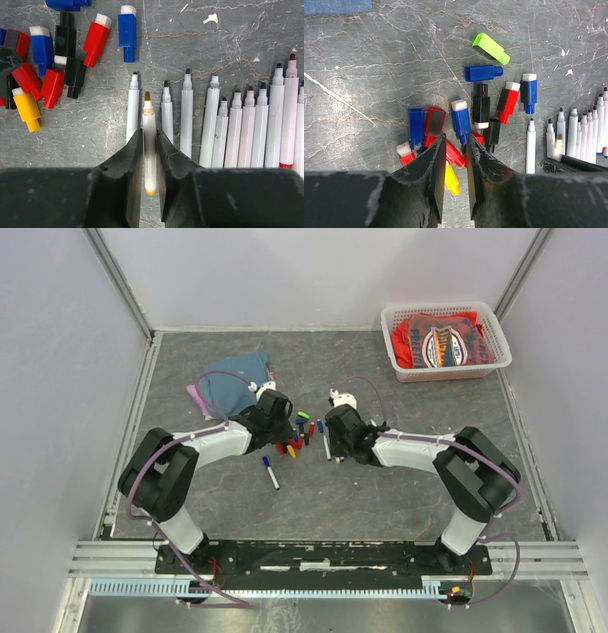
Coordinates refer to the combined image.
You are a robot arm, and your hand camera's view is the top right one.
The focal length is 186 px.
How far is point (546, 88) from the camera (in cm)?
20.3
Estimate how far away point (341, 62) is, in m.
0.131
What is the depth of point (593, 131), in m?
0.237
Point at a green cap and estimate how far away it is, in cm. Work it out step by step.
Location: (491, 48)
Opposite edges: (475, 38), (510, 59)
Apparent size = sqrt((510 - 475)^2 + (59 - 38)^2) = 41 px
Real size ≈ 3.6 cm
Depth = focal length * real size / apparent size = 186 * 3.6 / 41 = 16.3 cm
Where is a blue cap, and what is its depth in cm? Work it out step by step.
Location: (483, 72)
Opposite edges: (464, 74), (504, 71)
Apparent size = sqrt((504 - 464)^2 + (74 - 71)^2) = 40 px
Real size ≈ 3.6 cm
Depth = focal length * real size / apparent size = 186 * 3.6 / 40 = 16.7 cm
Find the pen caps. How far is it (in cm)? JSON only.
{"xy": [461, 119], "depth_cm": 16.1}
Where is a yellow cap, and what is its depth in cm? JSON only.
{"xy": [451, 181], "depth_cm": 17.2}
